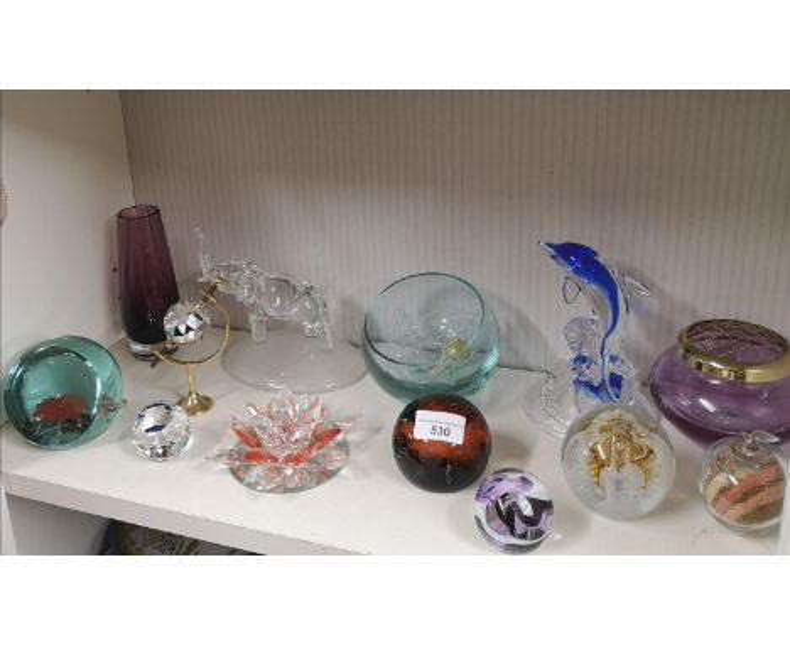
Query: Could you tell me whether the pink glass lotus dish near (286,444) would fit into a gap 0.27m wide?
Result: yes
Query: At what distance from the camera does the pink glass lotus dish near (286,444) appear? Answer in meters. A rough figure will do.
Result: around 1.2m
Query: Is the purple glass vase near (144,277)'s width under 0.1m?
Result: yes
